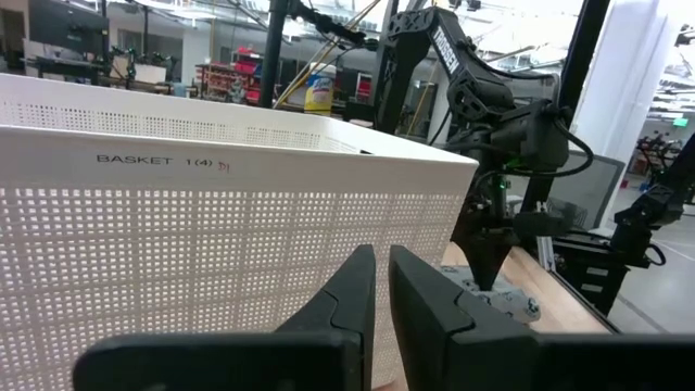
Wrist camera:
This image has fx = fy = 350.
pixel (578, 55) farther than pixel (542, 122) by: 0.291 m.
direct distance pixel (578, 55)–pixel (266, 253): 0.751 m.
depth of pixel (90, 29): 2.915 m.
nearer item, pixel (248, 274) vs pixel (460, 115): Pixel (248, 274).
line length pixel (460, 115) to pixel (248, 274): 0.372 m.
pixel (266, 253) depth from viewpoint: 0.182 m.
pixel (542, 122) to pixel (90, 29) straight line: 3.728 m.
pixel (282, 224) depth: 0.181 m.
